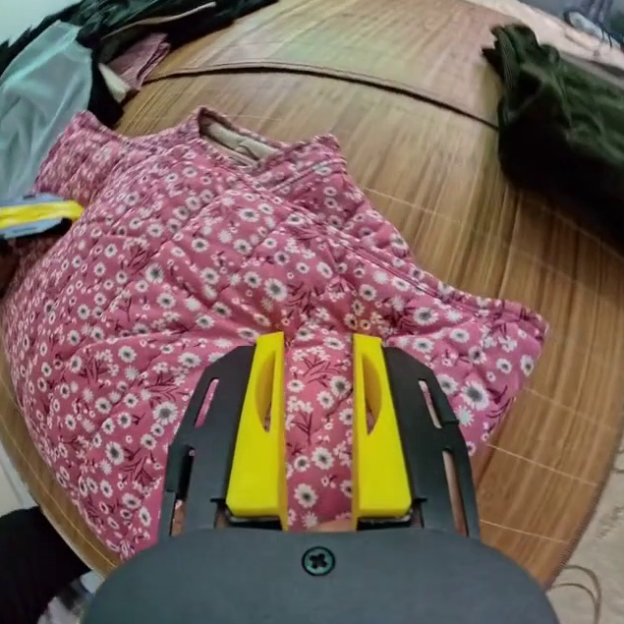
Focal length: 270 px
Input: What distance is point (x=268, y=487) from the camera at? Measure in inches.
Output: roughly 2.3 in
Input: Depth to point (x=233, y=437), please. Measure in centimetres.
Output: roughly 7.2 cm
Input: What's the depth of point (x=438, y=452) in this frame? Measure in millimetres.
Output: roughly 65 mm
